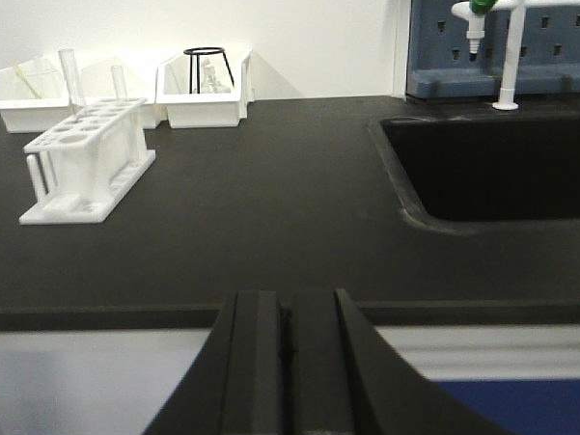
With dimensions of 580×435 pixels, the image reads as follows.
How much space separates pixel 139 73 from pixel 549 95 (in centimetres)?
87.5

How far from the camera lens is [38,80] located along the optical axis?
99.1 centimetres

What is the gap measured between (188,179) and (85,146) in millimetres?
169

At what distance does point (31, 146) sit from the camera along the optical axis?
20.91 inches

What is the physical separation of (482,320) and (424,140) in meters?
0.551

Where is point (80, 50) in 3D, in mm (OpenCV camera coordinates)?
(-470, -375, 1059)

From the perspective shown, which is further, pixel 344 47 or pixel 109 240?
pixel 344 47

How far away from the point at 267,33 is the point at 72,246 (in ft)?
2.304

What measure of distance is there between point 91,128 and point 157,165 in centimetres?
15.2

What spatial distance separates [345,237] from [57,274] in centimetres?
29.1

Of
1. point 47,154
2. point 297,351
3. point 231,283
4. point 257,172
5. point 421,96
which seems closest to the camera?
point 297,351

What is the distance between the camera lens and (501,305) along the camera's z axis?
0.402 metres

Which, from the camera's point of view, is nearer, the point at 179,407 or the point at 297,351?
the point at 179,407

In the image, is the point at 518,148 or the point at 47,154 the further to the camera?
the point at 518,148

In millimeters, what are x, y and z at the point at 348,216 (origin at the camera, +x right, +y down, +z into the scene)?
(68, -1, 553)

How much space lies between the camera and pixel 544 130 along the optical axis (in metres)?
0.885

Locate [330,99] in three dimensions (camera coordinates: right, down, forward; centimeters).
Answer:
(9.2, -26.6, 106.8)

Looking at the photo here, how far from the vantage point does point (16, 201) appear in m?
0.632

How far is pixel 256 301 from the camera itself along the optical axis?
11.5 cm

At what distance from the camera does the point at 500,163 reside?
0.916 m

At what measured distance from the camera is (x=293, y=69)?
107.1 cm

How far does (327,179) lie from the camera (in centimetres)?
65.1

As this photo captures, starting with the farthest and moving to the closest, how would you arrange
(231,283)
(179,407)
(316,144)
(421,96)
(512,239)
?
(421,96) > (316,144) > (512,239) > (231,283) > (179,407)
